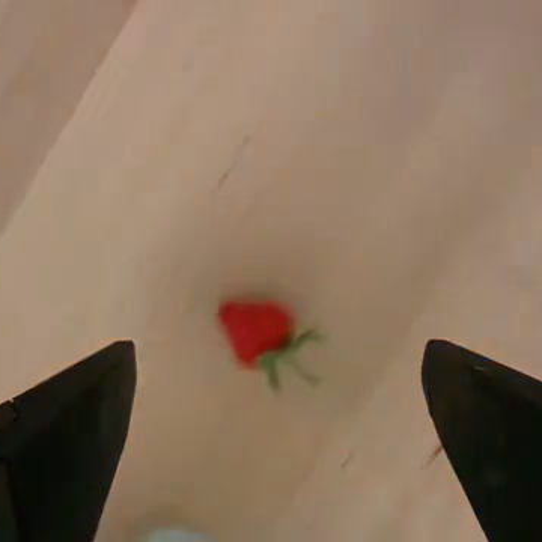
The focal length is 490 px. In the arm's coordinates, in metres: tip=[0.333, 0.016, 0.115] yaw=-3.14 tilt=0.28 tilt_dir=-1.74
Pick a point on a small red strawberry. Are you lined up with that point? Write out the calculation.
Small red strawberry: pixel (256, 331)
Spot straight below the gripper: (232, 298)
Offset right in the picture: about 0.011 m
Offset up in the picture: about -0.015 m
Picture right, in the arm's axes = (cos(yaw), sin(yaw)) = (cos(-3.14), sin(-3.14)) = (-1.000, -0.002)
Picture up, in the arm's axes = (-sin(yaw), cos(yaw)) = (0.002, -1.000)
Move = offset right * picture right + offset up * picture up = 0.011 * (-1.000, -0.002) + (-0.015) * (0.002, -1.000) = (-0.011, 0.015) m
Target = tip + move = (0.333, 0.016) + (-0.011, 0.015) = (0.322, 0.031) m
Distance to move = sqrt((-0.011)^2 + 0.015^2) = 0.019 m
Lined up (within 0.02 m)? 0.019 < 0.02, so yes
